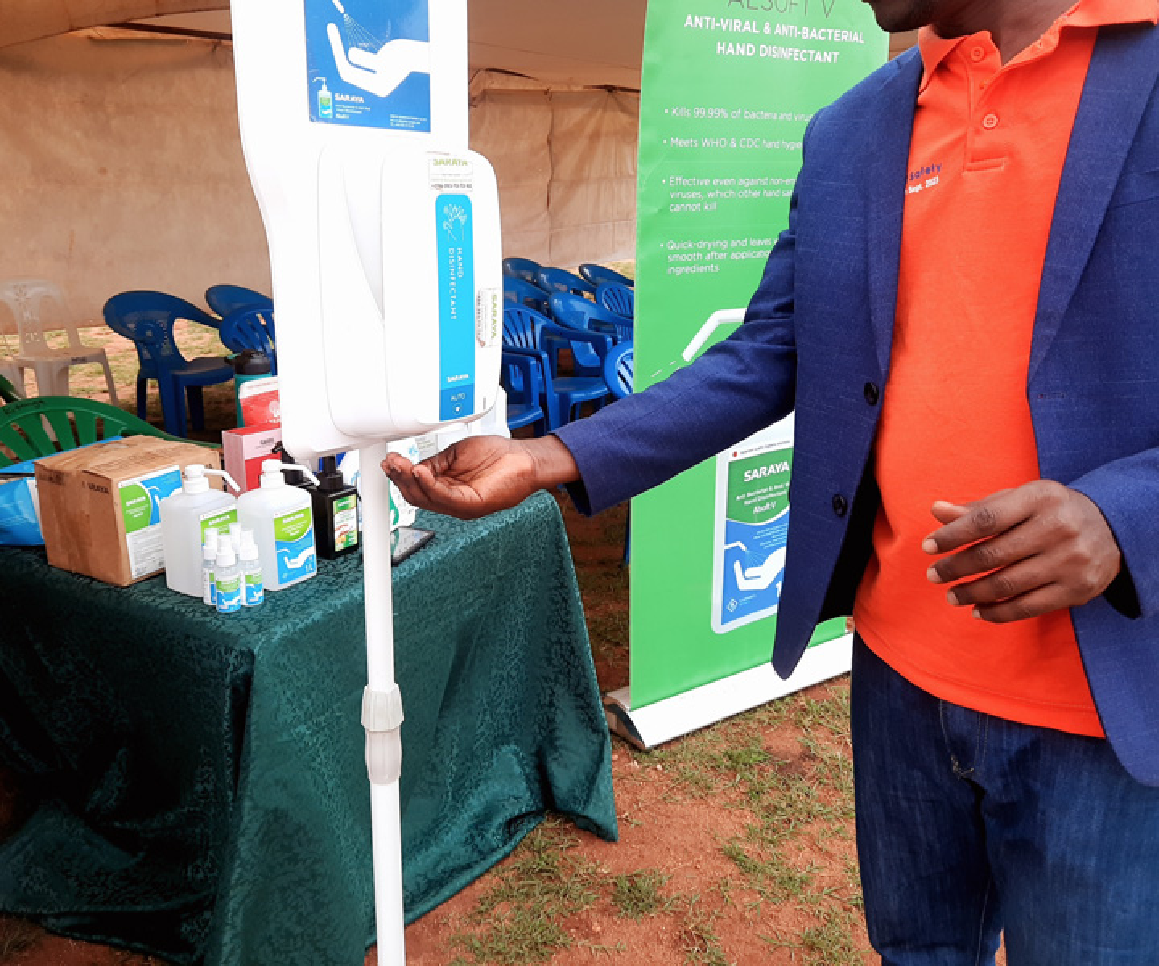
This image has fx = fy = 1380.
Input: Let me know the depth of the blazer lapel @ (890, 195). Give it in metres.
Output: 1.90
Input: the banner stand @ (720, 696) further from lens than the cardboard box @ (111, 504)
Output: Yes
Input: What is the depth value of the dispenser pole @ (383, 704)? Give it in metres.
Output: 1.98
Input: Guess how far the spot at (391, 416) is from the lens. Give it in metres.
Output: 1.80
Input: Please estimate how far the white pump bottle @ (193, 525) lies from the blazer lapel @ (890, 195). Give it in metres.
Output: 1.38
Input: How much distance separates the camera from the white pump bottle @ (193, 525)? Give it in metres.
Output: 2.54
Input: Any idea how far the cardboard box @ (111, 504) is from the spot at (391, 416)? Give it in metres.
Output: 0.96
Input: Calculate the distance from the banner stand @ (720, 696) to the spot at (596, 804). Give it in metres.
Output: 0.73
